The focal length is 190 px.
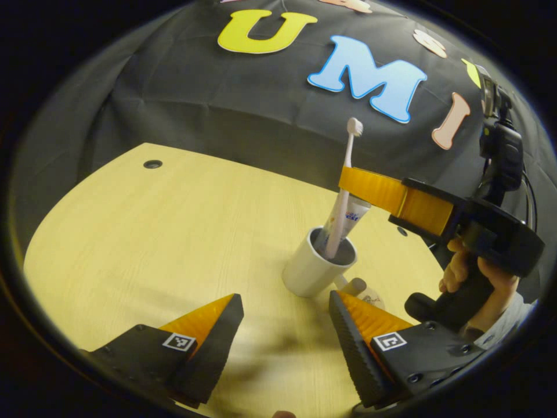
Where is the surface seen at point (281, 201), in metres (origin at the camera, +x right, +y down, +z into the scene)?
(0.007, -0.026, 0.533)

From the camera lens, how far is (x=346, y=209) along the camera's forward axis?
19.9cm

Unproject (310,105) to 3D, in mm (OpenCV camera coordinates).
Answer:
(96, -377, 503)

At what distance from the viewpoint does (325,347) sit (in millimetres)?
214

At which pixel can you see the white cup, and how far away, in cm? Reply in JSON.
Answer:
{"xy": [314, 270], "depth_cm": 24.2}

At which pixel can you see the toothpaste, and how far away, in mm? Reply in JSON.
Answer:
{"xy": [353, 212], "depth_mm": 200}

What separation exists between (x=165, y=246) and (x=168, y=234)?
3.3 centimetres

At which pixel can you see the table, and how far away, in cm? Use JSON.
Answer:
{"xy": [148, 233], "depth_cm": 29.7}

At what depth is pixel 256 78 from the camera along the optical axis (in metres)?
0.446

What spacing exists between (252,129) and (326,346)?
26.65 inches

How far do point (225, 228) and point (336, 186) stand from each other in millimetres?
475

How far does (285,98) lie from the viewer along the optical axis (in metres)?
0.492

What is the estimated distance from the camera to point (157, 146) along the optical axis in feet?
1.947

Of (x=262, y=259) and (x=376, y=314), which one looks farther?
(x=262, y=259)

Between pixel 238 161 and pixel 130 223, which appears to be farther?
pixel 238 161

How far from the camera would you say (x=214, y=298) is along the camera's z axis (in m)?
0.246

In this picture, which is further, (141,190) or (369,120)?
(369,120)

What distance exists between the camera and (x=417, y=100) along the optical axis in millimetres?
425

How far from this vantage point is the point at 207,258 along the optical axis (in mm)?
305

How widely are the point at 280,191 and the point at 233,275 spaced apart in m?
0.350
